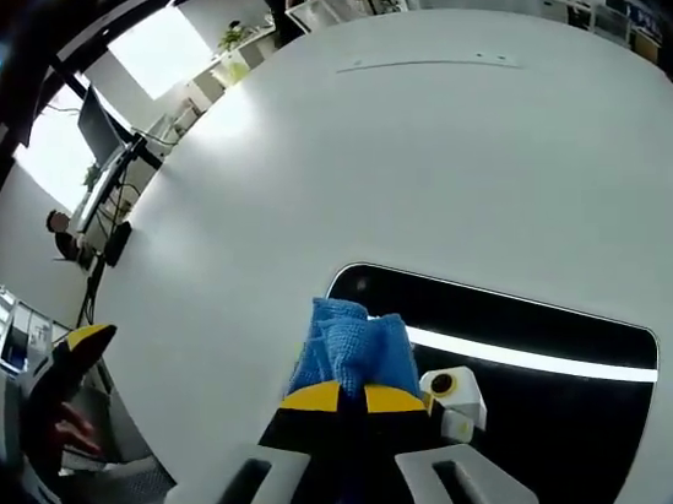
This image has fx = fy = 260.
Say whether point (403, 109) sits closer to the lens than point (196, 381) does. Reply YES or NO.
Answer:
NO
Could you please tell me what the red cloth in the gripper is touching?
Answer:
The cloth is actually blue.
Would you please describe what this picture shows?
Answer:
A gripper with yellow and black fingertips holds a blue cloth at the edge of a glossy black panel on a large white table, with windows, a monitor and a person in the background.
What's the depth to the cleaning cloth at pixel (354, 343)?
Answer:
105 mm
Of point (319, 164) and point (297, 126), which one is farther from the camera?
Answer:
Point (297, 126)
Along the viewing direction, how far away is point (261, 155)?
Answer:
285 mm
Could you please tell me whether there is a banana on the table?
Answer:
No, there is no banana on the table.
